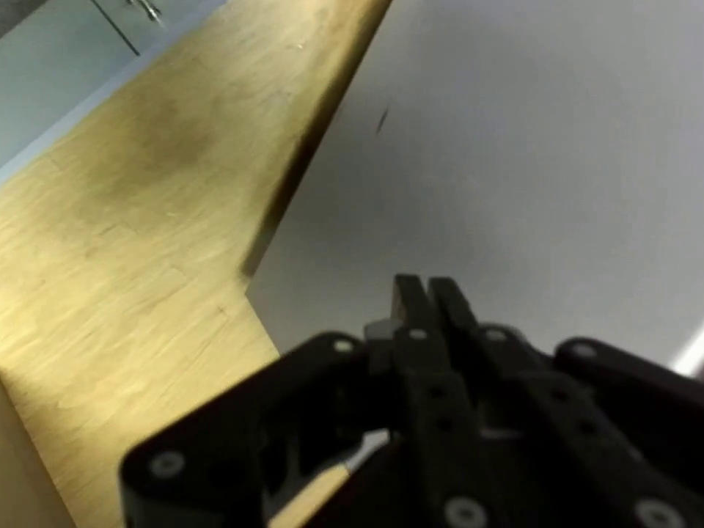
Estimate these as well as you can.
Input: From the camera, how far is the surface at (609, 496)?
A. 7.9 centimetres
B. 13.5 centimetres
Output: A
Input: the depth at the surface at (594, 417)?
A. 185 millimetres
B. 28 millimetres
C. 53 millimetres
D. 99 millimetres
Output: D
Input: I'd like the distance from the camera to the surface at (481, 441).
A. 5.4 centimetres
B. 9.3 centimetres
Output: B
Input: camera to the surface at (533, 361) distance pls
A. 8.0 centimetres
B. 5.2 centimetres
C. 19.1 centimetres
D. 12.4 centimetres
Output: D
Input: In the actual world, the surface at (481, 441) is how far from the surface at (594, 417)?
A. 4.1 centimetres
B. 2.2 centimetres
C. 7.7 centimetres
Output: B
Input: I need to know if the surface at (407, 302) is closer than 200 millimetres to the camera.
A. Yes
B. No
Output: A
